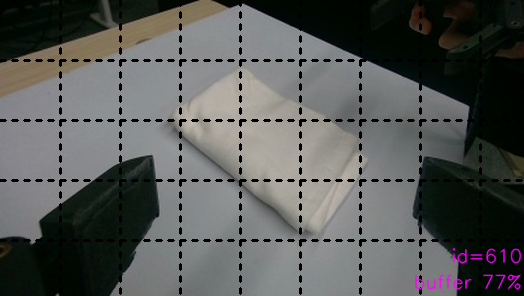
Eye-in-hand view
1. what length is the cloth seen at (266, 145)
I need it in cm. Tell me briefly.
The estimated length of the cloth seen at (266, 145) is 18.6 centimetres.
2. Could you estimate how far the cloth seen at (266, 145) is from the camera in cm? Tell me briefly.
The camera is separated from the cloth seen at (266, 145) by 29.5 centimetres.
